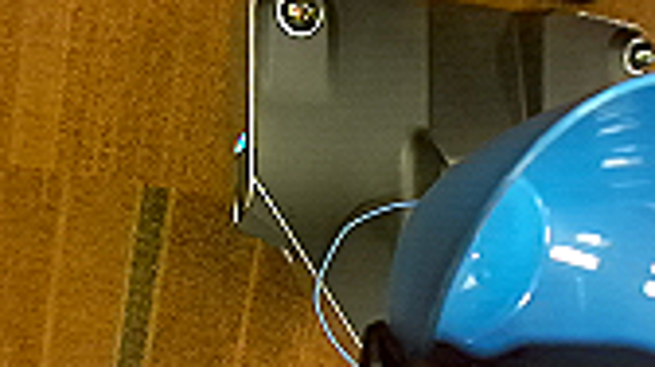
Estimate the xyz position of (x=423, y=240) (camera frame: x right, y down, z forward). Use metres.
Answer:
(0.031, 0.019, 0.116)

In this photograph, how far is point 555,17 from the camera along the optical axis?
525mm

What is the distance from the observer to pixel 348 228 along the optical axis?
0.402 m

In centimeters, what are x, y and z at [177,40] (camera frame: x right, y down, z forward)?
(-27.1, -25.8, 63.8)

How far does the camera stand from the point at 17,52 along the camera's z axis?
0.584m

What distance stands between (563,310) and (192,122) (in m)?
0.636

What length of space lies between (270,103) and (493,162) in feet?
1.126

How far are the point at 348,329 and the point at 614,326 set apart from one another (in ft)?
0.887

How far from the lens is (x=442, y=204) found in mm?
115

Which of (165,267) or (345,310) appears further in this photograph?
(165,267)

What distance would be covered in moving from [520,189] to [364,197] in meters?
0.263

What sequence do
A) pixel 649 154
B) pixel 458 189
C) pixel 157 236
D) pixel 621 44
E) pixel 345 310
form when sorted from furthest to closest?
pixel 157 236
pixel 621 44
pixel 345 310
pixel 649 154
pixel 458 189

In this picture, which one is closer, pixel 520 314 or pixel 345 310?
pixel 520 314

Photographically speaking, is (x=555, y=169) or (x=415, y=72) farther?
(x=415, y=72)

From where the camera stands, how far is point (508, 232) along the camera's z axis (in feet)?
0.559

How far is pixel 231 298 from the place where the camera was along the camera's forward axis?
0.730 meters

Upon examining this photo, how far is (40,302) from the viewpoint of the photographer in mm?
645

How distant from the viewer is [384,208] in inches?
16.07

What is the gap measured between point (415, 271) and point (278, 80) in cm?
34.9

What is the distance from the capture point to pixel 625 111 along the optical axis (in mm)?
128

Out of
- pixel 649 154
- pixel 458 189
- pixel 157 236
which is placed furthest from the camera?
pixel 157 236

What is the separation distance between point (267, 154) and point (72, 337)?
58.4 cm

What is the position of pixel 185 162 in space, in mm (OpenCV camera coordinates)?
(-269, -41, 669)
